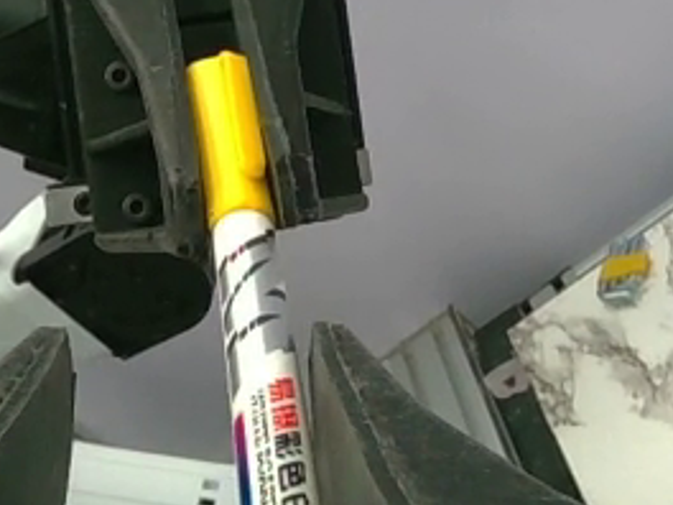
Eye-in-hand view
1. How far does point (261, 67) lie from the point of view of this shot? Reply in plain English.
The camera is 17.8 centimeters from point (261, 67).
2. Depth to point (638, 452), please. Reply in plain English.
60.8 centimeters, roughly.
3. In this picture, how far from the camera is the marker at (271, 439)? Reply in plain English.
About 12.7 centimeters.
4. Who's farther from the camera here, point (57, 388) or point (396, 133)? Reply in plain English.
It would be point (396, 133).
5. So how far away from us is point (628, 167) in this picture? Reply in plain English.
It's about 76.0 centimeters away.
